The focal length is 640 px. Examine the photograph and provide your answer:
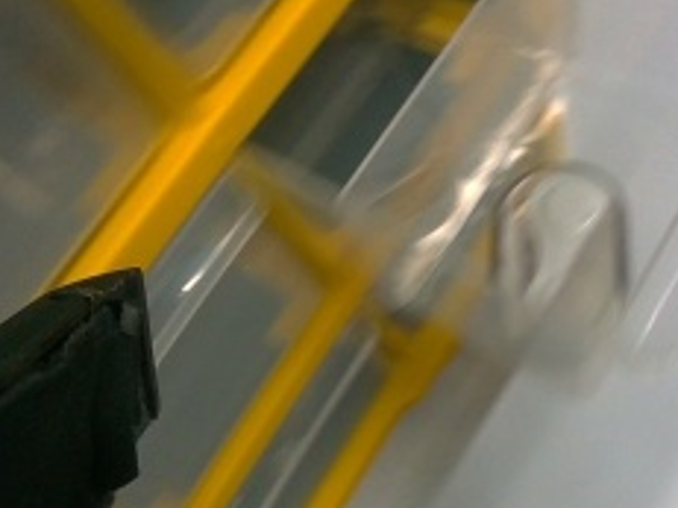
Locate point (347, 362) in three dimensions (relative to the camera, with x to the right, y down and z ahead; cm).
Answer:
(0.4, 4.0, 23.7)

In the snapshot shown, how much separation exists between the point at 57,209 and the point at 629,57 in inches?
13.28

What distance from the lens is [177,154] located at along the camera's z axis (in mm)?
149

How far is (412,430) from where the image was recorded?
315mm

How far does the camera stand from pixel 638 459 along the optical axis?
0.900 feet

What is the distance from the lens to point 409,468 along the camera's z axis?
1.009ft

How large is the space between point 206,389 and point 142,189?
0.076 metres

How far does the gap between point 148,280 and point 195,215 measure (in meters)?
0.019

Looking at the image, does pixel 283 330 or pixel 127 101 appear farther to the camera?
pixel 283 330

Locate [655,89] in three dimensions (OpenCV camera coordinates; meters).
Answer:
(0.182, -0.095, 0.350)

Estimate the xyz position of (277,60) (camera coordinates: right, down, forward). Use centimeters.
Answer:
(-1.4, -4.6, 15.7)

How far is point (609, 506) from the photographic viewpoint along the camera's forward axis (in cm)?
27.0

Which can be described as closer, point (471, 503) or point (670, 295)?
point (670, 295)

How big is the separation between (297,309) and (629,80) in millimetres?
260

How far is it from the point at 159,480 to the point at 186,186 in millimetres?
99

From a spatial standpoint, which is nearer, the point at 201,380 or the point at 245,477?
the point at 201,380

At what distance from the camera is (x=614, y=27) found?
1.238ft

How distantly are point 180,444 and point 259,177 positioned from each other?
0.295 ft

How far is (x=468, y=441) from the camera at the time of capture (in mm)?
303

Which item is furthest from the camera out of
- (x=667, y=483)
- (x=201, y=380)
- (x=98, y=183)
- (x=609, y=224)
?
(x=609, y=224)

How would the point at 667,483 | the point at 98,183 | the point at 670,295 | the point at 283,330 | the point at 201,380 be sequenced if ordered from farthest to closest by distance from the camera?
the point at 667,483 > the point at 283,330 > the point at 201,380 > the point at 98,183 > the point at 670,295

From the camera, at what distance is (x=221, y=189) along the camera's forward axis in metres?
0.160

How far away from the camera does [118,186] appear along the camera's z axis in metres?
0.147
